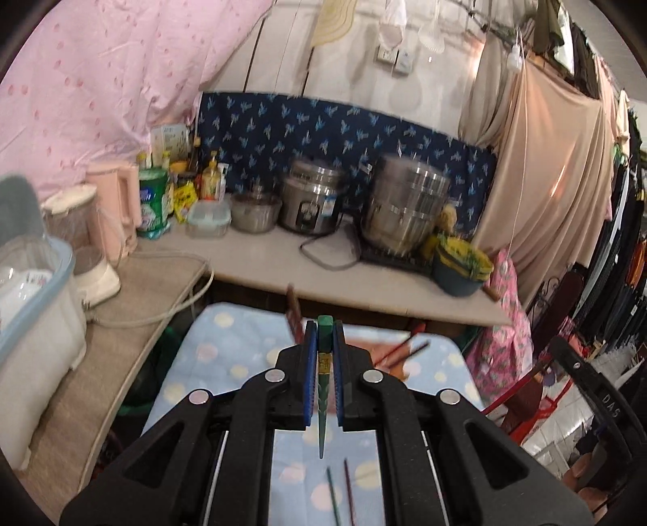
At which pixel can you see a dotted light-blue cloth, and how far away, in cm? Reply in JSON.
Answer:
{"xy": [227, 356], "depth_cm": 44.7}

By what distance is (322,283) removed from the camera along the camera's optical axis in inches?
27.06

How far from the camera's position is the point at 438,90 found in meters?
0.928

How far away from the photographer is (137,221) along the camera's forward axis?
0.478 m

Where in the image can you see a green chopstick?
(322,389)

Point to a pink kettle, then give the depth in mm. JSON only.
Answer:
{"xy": [117, 206], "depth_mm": 437}

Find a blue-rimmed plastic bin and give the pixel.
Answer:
(37, 291)

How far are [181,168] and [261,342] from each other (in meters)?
0.800

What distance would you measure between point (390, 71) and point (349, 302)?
3.514 feet

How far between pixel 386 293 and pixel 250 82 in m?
1.114

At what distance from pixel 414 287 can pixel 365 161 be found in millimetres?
593

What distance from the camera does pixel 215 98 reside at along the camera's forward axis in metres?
0.875

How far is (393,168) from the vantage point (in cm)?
73.4

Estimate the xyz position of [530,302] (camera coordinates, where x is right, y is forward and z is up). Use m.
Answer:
(1.202, 1.064, -0.235)

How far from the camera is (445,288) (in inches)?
31.58

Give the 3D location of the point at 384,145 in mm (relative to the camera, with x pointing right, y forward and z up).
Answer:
(265, 983, 514)

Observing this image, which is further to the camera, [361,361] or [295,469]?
[295,469]

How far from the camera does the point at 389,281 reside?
78.3 centimetres

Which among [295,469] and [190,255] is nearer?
[295,469]

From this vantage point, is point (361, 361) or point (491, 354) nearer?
point (361, 361)

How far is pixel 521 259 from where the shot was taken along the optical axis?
1055mm
